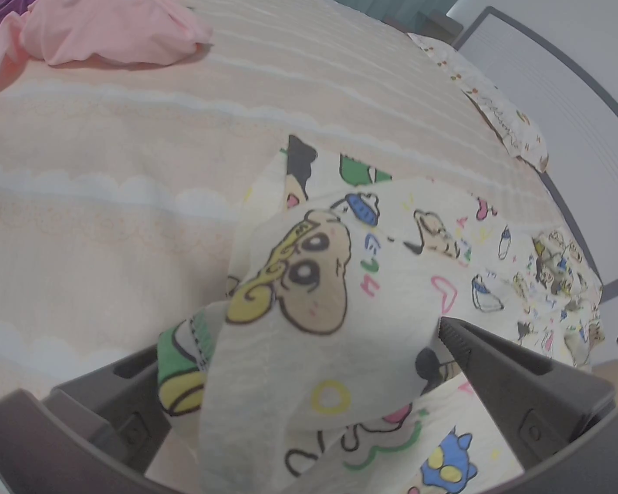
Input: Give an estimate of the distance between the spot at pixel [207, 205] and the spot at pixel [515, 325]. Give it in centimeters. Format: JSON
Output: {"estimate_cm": 20.0}
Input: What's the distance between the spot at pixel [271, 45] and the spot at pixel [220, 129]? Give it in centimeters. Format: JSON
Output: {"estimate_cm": 17.6}
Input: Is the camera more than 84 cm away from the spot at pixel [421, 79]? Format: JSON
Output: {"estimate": false}
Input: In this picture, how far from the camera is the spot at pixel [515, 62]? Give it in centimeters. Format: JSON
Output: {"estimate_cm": 55.4}
